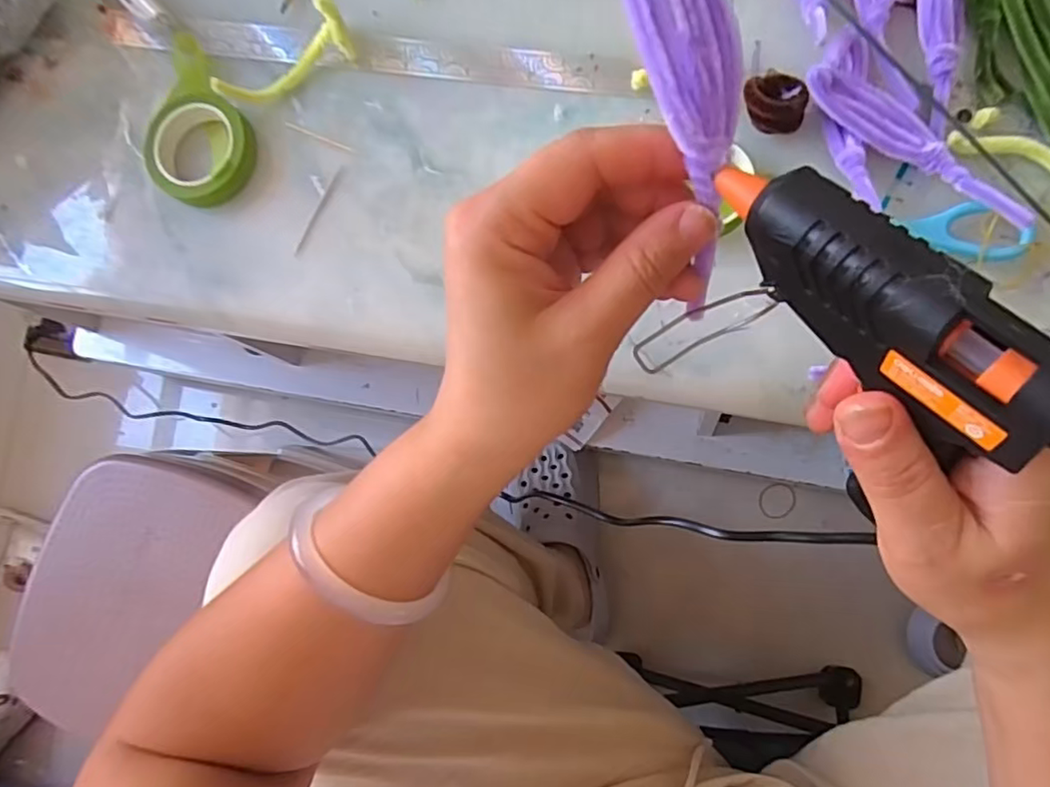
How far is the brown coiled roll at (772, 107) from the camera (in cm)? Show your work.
Edge pixels: (743, 99), (809, 99)
Real size ≈ 3.4 cm
Size in the image = 809 − 743 = 66 px
Focal length ≈ 600 px
Depth = focal length × real size ÷ size in the image = 600 × 3.4 ÷ 66 = 30.9 cm
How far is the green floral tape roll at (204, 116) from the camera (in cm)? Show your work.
Edge pixels: (188, 32), (188, 206)
Real size ≈ 10.2 cm
Size in the image = 206 − 32 = 174 px
Depth = focal length × real size ÷ size in the image = 600 × 10.2 ÷ 174 = 35.2 cm
